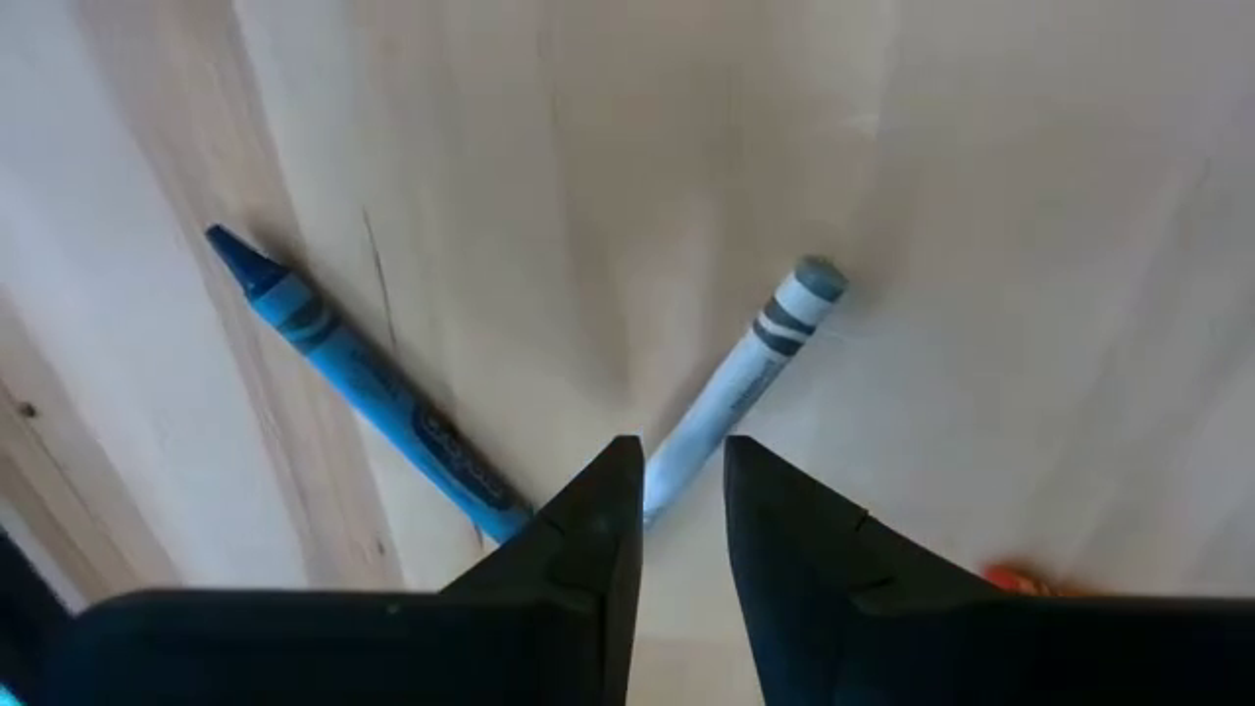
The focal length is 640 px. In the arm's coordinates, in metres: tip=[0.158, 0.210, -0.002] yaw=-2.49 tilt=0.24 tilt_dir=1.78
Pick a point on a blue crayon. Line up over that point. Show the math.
Blue crayon: at (295, 310)
Where the gripper would land: (691, 438)
Gap right in the picture ≈ -0.066 m
Gap up in the picture ≈ 0.027 m
Picture right, in the arm's axes = (cos(yaw), sin(yaw)) = (cos(-2.49), sin(-2.49)) = (-0.795, -0.606)
Picture up, in the arm's axes = (-sin(yaw), cos(yaw)) = (0.606, -0.795)
Move = gap right × picture right + gap up × picture up = -0.066 × (-0.795, -0.606) + 0.027 × (0.606, -0.795) = (0.069, 0.019) m
Target = tip + move = (0.158, 0.210) + (0.069, 0.019) = (0.227, 0.229) m
Length of the move = √(0.069² + 0.019²) = 0.072 m
Lined up before the move (within 0.02 m)? 0.072 ≥ 0.02, so no
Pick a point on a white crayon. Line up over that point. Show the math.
White crayon: at (808, 293)
Where the gripper would land: (691, 438)
Gap right in the picture ≈ 0.017 m
Gap up in the picture ≈ 0.030 m
Picture right, in the arm's axes = (cos(yaw), sin(yaw)) = (cos(-2.49), sin(-2.49)) = (-0.795, -0.606)
Picture up, in the arm's axes = (-sin(yaw), cos(yaw)) = (0.606, -0.795)
Move = gap right × picture right + gap up × picture up = 0.017 × (-0.795, -0.606) + 0.030 × (0.606, -0.795) = (0.005, -0.034) m
Target = tip + move = (0.158, 0.210) + (0.005, -0.034) = (0.163, 0.176) m
Length of the move = √(0.005² + (-0.034)²) = 0.034 m
Lined up before the move (within 0.02 m)? 0.034 ≥ 0.02, so no
